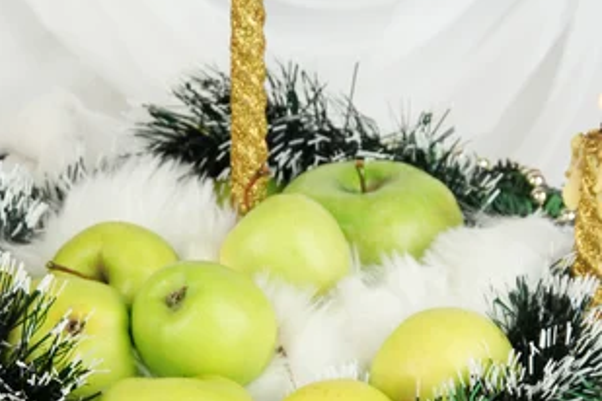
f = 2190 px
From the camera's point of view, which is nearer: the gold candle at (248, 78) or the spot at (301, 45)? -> gold candle at (248, 78)
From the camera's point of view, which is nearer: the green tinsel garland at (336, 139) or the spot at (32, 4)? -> green tinsel garland at (336, 139)
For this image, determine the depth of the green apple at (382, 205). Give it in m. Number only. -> 1.11
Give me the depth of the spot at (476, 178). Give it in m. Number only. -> 1.22
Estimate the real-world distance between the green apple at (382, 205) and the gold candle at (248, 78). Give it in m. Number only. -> 0.10
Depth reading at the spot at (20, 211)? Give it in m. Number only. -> 1.13
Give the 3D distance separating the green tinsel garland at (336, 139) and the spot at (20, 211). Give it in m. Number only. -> 0.19
